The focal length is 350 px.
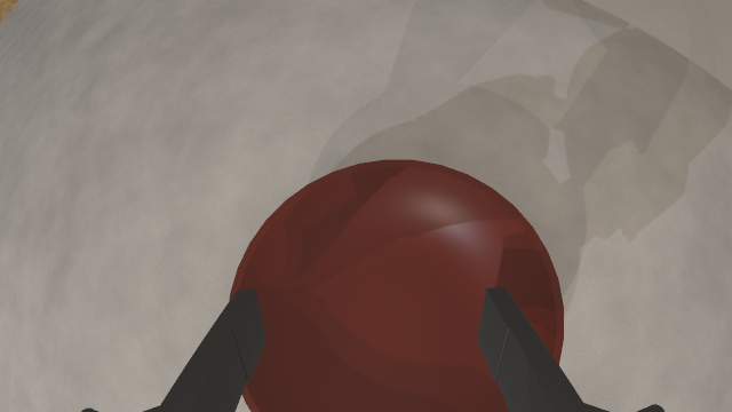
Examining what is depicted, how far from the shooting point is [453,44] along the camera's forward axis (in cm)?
17.2

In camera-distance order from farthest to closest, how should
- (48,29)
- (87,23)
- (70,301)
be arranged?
(48,29) → (87,23) → (70,301)

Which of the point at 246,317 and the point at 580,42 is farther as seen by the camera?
the point at 580,42

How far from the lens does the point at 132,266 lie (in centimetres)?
14.9

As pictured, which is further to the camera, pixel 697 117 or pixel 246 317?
pixel 697 117

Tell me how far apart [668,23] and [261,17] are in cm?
244.7

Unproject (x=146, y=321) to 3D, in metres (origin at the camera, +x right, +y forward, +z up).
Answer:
(-0.106, 0.138, -0.055)

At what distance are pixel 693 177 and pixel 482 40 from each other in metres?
0.144

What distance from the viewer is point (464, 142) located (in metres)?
0.151

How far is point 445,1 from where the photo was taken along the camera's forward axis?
0.611 ft

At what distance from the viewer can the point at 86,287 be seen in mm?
148

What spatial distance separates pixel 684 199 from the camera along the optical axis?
0.415ft

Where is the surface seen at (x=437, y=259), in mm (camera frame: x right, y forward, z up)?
(27, 130, -20)

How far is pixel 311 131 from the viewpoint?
16.2cm

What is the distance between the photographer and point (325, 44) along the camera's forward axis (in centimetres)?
18.2

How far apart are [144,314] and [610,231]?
0.723 ft

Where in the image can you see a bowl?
(390, 291)

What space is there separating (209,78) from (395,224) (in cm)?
14.5
